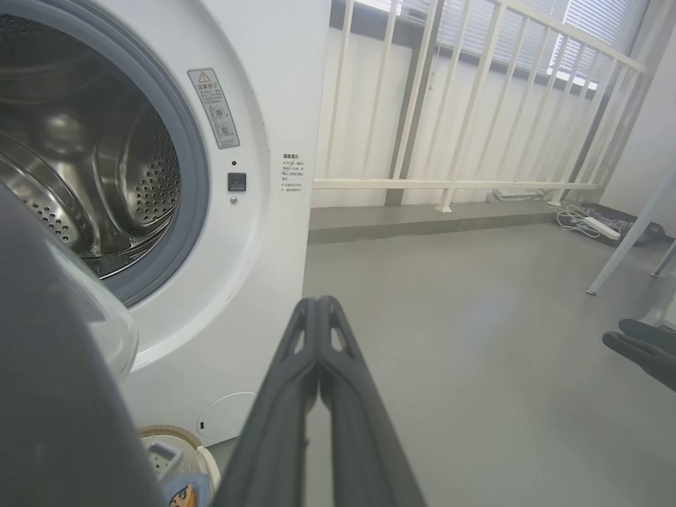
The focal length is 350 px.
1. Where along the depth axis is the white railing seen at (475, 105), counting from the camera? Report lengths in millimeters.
1434 millimeters
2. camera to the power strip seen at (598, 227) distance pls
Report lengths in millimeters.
1775 millimeters
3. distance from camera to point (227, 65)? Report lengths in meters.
0.347 meters
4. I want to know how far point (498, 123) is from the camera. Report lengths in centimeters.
154.9 centimeters
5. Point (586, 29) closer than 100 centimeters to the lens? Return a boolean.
False
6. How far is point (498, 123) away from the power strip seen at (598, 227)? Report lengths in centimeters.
78.5 centimeters
